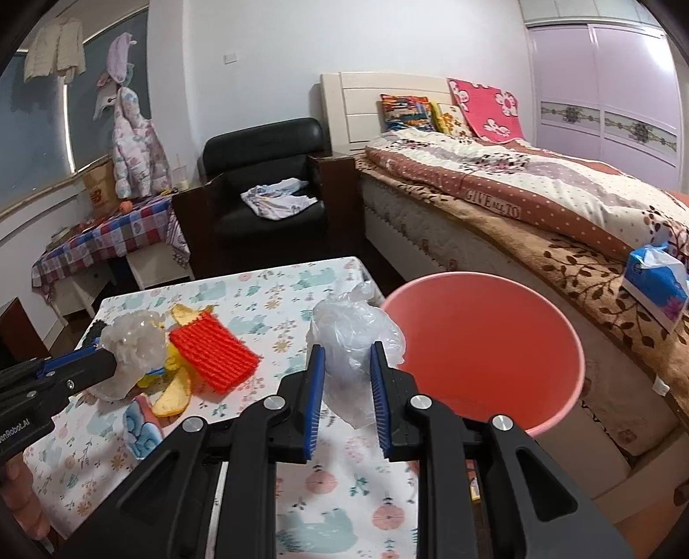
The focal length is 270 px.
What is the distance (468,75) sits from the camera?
1.68 m

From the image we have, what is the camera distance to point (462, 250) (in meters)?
0.66

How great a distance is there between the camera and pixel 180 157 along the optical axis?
57.35 inches

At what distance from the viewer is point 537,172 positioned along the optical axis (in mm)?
521

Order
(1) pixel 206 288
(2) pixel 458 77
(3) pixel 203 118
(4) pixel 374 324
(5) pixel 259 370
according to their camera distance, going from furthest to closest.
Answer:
(2) pixel 458 77 → (3) pixel 203 118 → (1) pixel 206 288 → (5) pixel 259 370 → (4) pixel 374 324

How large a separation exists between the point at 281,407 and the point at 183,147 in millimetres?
1964

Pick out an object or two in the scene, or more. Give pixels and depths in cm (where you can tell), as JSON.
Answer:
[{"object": "blue tissue pack", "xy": [658, 287]}, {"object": "thin clear plastic bag", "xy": [354, 331]}, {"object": "pink bucket", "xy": [477, 344], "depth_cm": 33.1}, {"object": "bed", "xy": [543, 203], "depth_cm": 42.8}]

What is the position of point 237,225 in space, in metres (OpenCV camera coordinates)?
(-0.503, -0.253, 1.193)

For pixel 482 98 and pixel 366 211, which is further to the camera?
pixel 482 98

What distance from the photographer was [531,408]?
0.753 feet

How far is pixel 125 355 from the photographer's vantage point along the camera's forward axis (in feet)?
0.36

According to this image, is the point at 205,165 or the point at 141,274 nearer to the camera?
the point at 141,274

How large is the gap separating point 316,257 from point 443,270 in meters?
0.76

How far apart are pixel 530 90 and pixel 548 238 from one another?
2867 millimetres

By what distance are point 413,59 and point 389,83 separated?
15.48 inches

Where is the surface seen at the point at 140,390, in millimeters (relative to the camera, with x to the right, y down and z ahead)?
(-244, 132, 236)

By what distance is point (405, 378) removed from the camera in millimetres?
94

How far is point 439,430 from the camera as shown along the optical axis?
0.07 m
